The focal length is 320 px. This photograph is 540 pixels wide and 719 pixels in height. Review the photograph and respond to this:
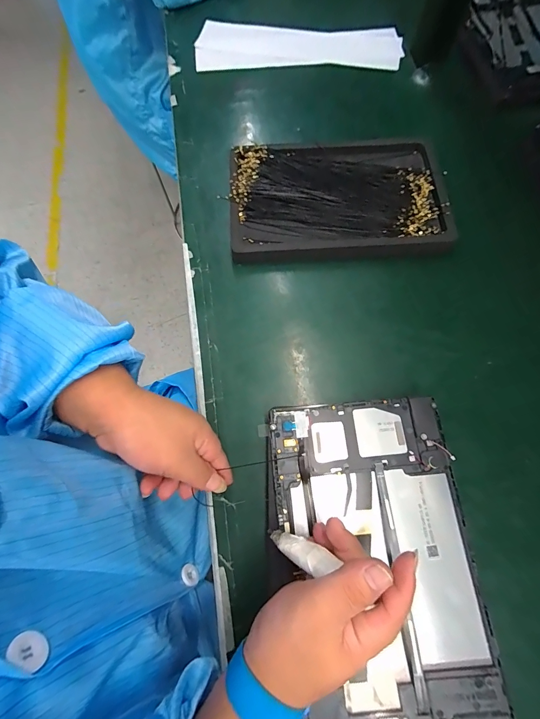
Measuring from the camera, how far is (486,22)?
0.477m

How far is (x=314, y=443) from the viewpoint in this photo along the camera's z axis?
0.938 ft

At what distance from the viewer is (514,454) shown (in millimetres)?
298

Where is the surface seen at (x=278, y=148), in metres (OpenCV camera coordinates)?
(0.011, -0.258, 0.397)

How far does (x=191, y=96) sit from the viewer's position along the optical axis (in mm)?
457

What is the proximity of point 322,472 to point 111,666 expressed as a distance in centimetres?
19.1

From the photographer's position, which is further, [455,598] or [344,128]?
[344,128]

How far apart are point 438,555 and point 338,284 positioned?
0.874 ft

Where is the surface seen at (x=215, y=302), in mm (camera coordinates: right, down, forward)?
(-60, -63, 360)

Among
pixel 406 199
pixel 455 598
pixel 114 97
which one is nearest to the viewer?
pixel 455 598

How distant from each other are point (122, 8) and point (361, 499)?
87.7cm

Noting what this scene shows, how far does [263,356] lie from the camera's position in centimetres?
34.3

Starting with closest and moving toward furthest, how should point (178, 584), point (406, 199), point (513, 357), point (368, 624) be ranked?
point (368, 624) → point (178, 584) → point (513, 357) → point (406, 199)

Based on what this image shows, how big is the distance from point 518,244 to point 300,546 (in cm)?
39.7

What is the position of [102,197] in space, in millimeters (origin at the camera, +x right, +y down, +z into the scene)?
(-740, -718, 1434)

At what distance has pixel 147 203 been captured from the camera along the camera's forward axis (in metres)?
1.391

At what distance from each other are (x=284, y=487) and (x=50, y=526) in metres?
0.165

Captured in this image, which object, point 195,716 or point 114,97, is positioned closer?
point 195,716

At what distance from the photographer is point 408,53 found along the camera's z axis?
460 millimetres

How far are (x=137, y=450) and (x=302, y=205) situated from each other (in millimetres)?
310

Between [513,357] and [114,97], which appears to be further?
[114,97]

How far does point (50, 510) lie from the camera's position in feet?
0.621

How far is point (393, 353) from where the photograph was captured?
1.108 feet
